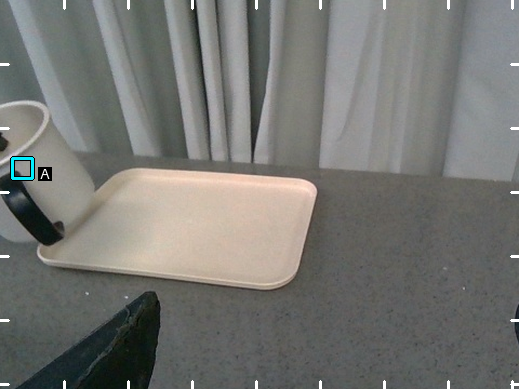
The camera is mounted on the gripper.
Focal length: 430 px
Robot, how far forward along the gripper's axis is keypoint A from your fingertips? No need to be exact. 28 cm
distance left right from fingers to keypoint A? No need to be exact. left 26 cm
